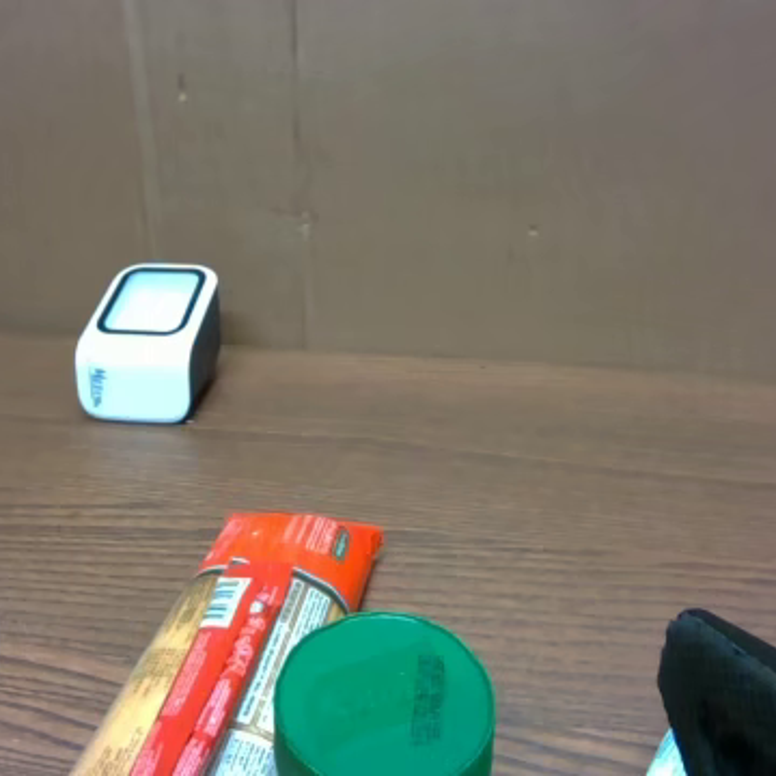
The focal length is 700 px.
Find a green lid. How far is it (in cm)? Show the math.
Position in the image: (382, 693)
Edge pixels: (276, 694), (492, 694)
Size in the image = 492 - 276 = 216 px
True size ≈ 6.2 cm
Depth = focal length * true size / size in the image = 700 * 6.2 / 216 = 20.1 cm
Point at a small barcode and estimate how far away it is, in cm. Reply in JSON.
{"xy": [229, 593], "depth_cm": 29.8}
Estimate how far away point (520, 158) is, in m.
0.541
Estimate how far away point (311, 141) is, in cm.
57.2
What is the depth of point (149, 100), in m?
0.588
